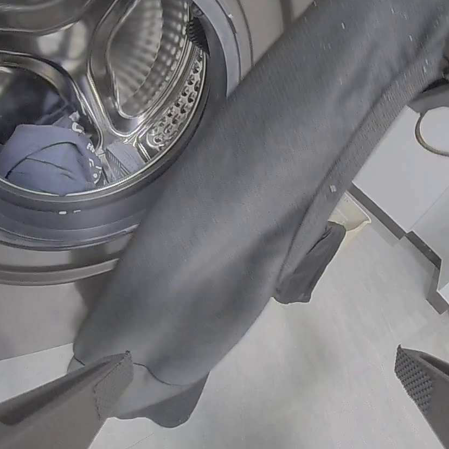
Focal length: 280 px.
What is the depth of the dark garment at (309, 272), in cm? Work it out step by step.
Real size ≈ 26.2 cm
Endpoints: (285, 303), (345, 228)
Apparent size = √((345 − 285)² + (303 − 228)²) = 96 px
Depth = focal length × real size ÷ apparent size = 280 × 26.2 ÷ 96 = 76.4 cm
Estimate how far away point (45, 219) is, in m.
0.290
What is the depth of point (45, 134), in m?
0.319
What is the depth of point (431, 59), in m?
0.112
